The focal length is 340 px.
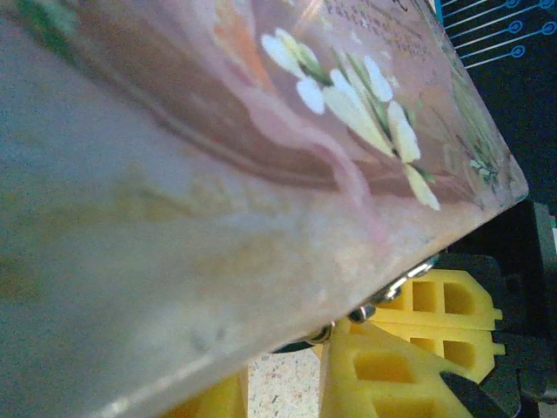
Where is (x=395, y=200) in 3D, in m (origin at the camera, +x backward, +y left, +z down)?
(-0.078, -0.027, -0.002)

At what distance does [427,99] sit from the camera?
0.339ft

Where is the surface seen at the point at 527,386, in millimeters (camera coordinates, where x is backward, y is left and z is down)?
(-107, -80, 57)

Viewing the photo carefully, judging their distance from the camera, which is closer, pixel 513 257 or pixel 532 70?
pixel 513 257

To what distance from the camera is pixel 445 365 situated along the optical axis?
0.211 ft

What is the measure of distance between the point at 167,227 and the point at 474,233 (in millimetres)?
142

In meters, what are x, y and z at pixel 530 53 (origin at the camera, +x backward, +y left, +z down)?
(-0.510, -0.384, -0.236)

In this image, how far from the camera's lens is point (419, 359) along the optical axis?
6.6 cm

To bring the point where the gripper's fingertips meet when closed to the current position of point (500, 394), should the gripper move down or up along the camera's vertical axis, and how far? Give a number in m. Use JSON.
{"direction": "down", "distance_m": 0.025}

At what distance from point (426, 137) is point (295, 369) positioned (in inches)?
7.39

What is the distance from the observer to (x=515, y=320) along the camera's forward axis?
11.3cm

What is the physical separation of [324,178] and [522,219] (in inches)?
4.15

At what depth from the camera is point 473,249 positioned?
0.478 feet

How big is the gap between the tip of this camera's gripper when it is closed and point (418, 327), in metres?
0.049

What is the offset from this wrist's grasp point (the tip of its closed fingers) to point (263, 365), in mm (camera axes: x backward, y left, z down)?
(-112, 11, 61)

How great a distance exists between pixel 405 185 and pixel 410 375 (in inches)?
1.61

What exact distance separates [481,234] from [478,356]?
0.055m

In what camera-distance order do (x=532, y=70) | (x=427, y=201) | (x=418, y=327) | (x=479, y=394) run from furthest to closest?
(x=532, y=70) → (x=418, y=327) → (x=427, y=201) → (x=479, y=394)

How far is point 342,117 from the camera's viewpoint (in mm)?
74

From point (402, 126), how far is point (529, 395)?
96 millimetres

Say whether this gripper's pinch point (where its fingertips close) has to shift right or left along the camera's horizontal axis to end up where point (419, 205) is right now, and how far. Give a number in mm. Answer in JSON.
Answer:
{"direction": "right", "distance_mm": 33}

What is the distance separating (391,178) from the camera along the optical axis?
0.079m

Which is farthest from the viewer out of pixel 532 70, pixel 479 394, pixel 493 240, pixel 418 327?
pixel 532 70

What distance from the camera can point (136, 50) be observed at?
0.053 m

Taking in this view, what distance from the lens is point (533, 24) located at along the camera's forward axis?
0.502 meters

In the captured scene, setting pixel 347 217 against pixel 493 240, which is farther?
pixel 493 240

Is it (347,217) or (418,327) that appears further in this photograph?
(418,327)
